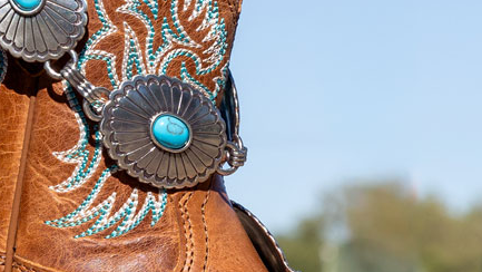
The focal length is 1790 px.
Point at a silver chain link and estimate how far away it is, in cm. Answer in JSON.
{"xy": [80, 87], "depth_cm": 65.7}
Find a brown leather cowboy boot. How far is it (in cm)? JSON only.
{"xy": [136, 245], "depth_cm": 66.3}
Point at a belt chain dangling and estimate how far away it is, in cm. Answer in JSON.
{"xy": [169, 133], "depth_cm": 65.8}
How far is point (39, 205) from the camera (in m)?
0.667
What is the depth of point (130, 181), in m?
0.665
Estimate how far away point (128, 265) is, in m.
0.661
